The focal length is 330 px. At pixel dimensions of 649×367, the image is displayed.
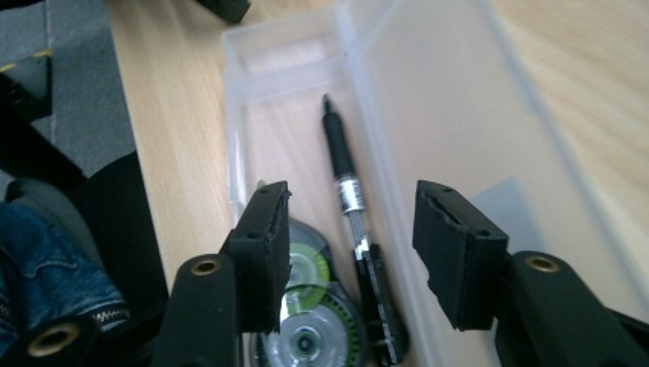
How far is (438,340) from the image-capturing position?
140 millimetres

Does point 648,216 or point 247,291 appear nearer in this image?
point 247,291

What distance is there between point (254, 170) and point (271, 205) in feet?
0.341

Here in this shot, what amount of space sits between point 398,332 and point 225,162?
126mm

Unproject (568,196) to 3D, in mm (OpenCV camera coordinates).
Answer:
(115, 6, 156)

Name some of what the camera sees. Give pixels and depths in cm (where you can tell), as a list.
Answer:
- round green-and-clear tape dispenser [309,321]
- black pen [342,164]: 16.9 cm

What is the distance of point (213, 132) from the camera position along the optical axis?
0.201 meters

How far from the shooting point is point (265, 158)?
0.618 ft

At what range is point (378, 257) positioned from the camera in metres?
0.148

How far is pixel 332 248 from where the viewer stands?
16.2cm

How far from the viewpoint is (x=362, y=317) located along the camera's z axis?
14.0 centimetres

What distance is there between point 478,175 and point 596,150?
58mm

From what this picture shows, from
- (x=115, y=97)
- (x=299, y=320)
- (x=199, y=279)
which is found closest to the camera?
(x=199, y=279)

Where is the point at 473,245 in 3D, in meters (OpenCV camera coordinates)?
(0.031, 0.013, 0.068)

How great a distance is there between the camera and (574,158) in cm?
16.2

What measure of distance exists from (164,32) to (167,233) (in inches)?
6.14

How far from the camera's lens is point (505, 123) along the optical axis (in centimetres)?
17.5

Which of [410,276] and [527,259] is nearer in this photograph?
[527,259]
